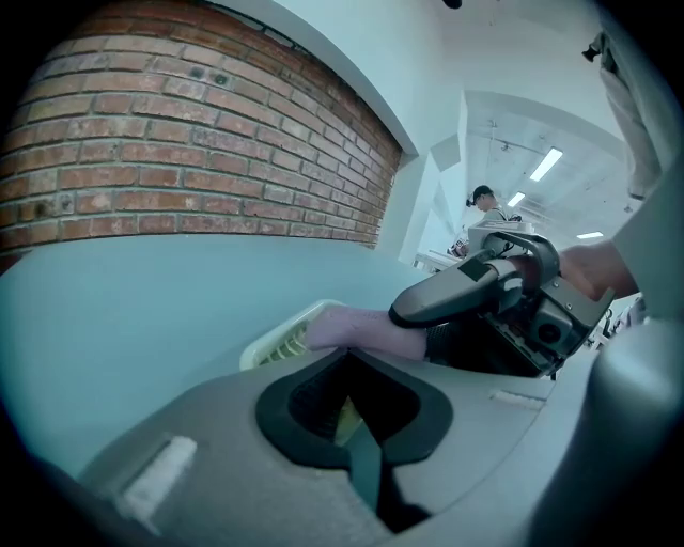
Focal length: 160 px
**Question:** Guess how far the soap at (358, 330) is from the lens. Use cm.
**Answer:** Around 11.4cm.

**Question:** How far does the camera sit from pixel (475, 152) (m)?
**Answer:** Close to 2.405m.

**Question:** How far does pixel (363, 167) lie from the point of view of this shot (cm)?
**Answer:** Looks like 75.2cm.

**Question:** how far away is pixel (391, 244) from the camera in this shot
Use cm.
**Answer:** Roughly 108.2cm.

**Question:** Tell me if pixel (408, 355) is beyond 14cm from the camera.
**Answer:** No

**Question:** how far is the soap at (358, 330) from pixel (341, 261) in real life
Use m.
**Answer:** My estimate is 0.379m.

